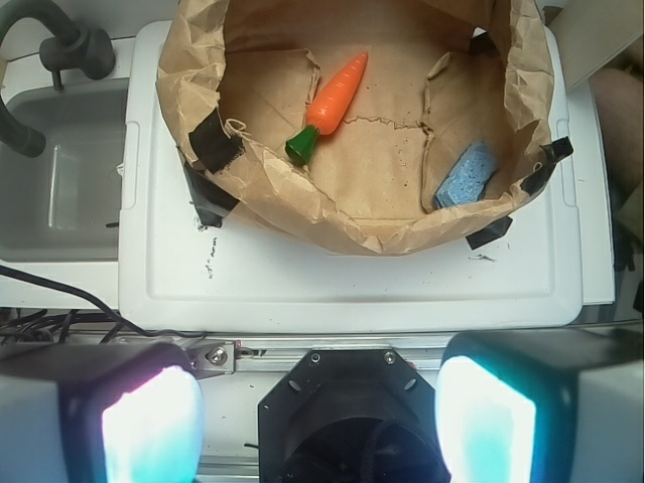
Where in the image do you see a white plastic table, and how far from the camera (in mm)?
(352, 277), 285 mm

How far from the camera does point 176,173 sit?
294 mm

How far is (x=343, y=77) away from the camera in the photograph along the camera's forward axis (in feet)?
0.918

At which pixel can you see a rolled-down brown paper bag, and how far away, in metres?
(344, 216), 0.169 metres

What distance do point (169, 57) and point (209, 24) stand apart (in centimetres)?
3.2

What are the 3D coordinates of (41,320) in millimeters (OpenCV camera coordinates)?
(-247, 69, 292)

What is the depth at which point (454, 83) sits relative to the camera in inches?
11.39

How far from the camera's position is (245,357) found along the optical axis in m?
0.283

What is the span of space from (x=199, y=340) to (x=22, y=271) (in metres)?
0.193

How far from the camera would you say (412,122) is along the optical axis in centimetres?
29.4

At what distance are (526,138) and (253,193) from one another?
0.165 meters

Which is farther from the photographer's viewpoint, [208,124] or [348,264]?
[348,264]

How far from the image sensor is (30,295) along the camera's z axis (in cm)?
29.3

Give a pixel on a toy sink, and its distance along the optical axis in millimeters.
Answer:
(61,171), 360 millimeters

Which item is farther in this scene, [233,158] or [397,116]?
[397,116]

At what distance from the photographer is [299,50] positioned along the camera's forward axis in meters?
0.297

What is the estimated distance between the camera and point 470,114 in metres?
0.291

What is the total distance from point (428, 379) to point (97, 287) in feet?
0.999

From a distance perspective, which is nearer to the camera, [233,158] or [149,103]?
[233,158]

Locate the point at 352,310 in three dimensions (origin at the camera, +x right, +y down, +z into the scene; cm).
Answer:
(3.9, 5.5, 28.4)

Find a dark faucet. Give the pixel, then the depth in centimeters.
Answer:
(61,46), 28.4 centimeters
